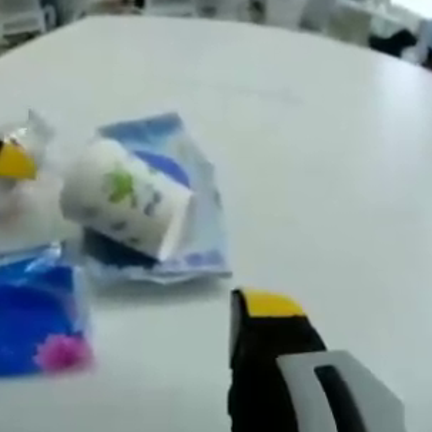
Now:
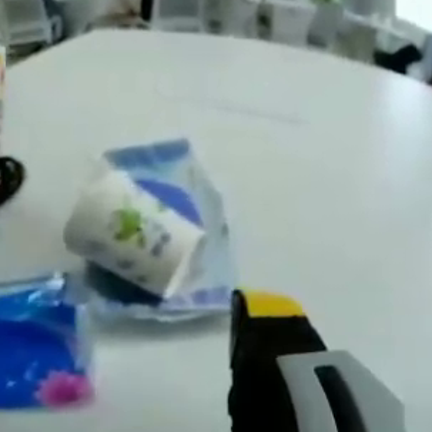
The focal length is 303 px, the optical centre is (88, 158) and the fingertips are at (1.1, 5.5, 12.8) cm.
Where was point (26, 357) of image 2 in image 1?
[24, 322]
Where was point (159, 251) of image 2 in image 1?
[150, 210]
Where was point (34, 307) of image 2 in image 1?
[32, 273]
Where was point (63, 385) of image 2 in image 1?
[61, 349]
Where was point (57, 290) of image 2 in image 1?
[55, 258]
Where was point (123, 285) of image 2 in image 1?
[118, 249]
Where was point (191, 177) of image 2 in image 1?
[183, 149]
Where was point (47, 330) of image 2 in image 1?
[45, 293]
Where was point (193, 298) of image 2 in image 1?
[187, 261]
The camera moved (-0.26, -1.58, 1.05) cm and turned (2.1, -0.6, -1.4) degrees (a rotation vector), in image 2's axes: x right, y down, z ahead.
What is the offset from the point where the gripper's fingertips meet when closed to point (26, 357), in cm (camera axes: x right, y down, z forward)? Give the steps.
Match in image 1: (24, 322)
Lens distortion: too large to triangulate
Depth ≈ 16.5 cm
Right of the camera ≈ -4.1 cm
Down from the camera ≈ 13.1 cm
Offset = (right, down, depth) - fingertips = (-4.1, 13.1, 16.5) - (1.1, 5.5, 12.8) = (-5.2, 7.6, 3.7) cm
Between the fingers? no
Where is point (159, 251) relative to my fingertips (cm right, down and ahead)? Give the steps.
Match in image 1: (150, 210)
Lens distortion: too large to triangulate
Depth ≈ 17.5 cm
Right of the camera ≈ 4.3 cm
Down from the camera ≈ 5.7 cm
Offset = (right, down, depth) - fingertips = (4.3, 5.7, 17.5) - (1.1, 5.5, 12.8) = (3.2, 0.2, 4.7) cm
Between the fingers? no
